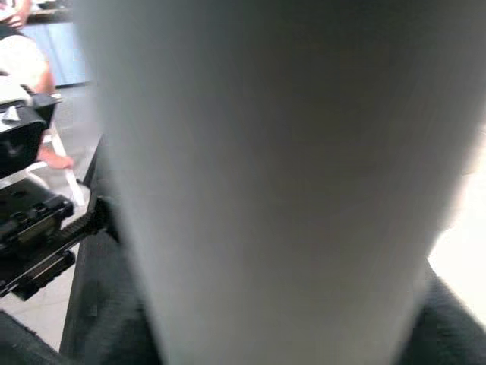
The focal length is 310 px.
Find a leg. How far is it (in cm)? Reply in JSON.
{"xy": [281, 182], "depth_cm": 4.5}
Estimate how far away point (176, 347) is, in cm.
6.5
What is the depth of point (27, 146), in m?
0.144
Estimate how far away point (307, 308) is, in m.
0.054
